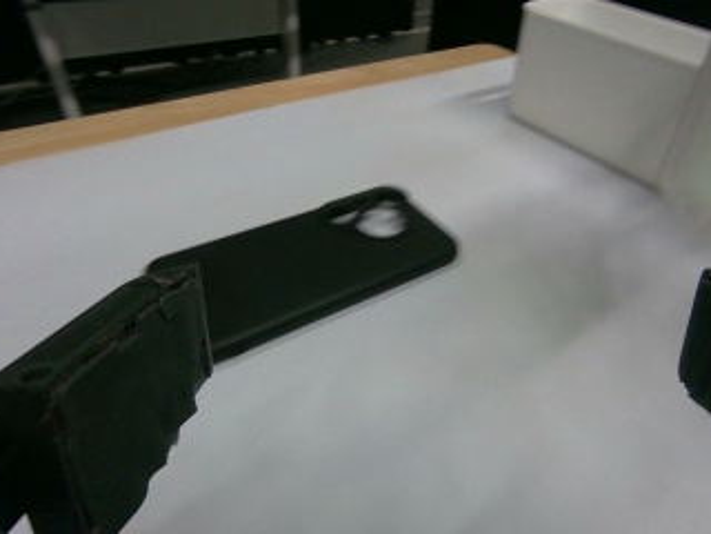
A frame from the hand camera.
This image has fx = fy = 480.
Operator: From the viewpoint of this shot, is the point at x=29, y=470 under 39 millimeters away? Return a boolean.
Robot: false
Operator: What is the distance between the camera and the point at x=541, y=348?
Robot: approx. 238 millimeters
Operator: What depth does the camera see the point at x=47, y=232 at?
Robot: approx. 293 millimeters
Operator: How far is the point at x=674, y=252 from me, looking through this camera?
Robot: approx. 302 millimeters
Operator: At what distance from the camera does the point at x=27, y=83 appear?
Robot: approx. 1838 millimeters
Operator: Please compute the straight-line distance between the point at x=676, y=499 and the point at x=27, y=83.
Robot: approx. 2235 millimeters
